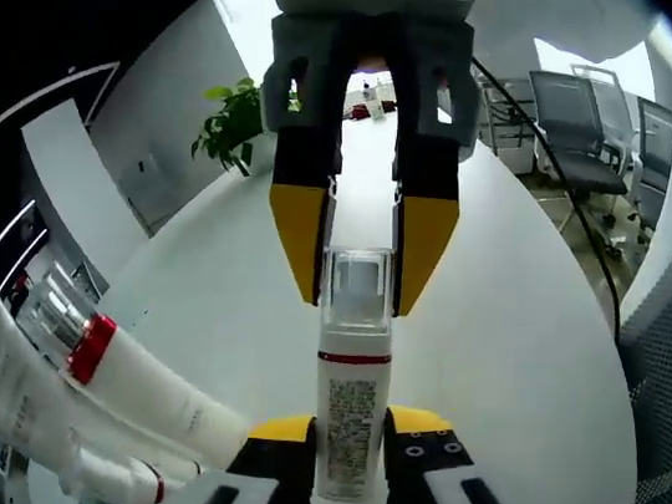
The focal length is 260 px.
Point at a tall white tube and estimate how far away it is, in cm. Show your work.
Pixel: (355, 354)
Edge pixels: (319, 374), (390, 376)
Size in pixels = √((390 − 319)² + (376 − 374)²) = 71 px
Physical size ≈ 2.6 cm
Depth = focal length × physical size / size in pixels = 260 × 2.6 / 71 = 9.5 cm
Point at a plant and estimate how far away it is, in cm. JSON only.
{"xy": [235, 123], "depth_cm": 61.4}
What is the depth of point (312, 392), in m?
0.171
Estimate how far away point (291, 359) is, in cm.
19.9
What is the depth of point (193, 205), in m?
0.886
